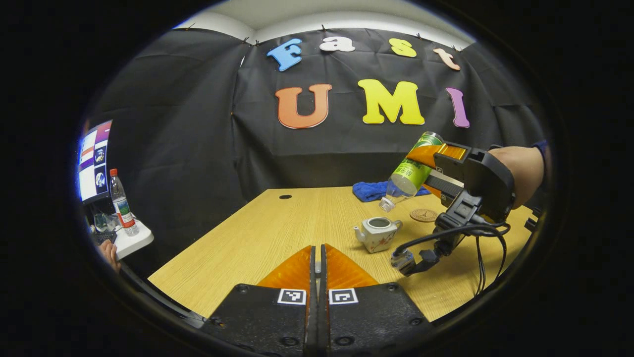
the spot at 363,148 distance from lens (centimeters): 71.6
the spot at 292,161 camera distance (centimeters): 77.4
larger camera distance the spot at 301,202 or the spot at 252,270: spot at 301,202
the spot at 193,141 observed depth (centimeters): 55.4
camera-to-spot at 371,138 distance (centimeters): 70.6
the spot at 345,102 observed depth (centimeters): 69.9
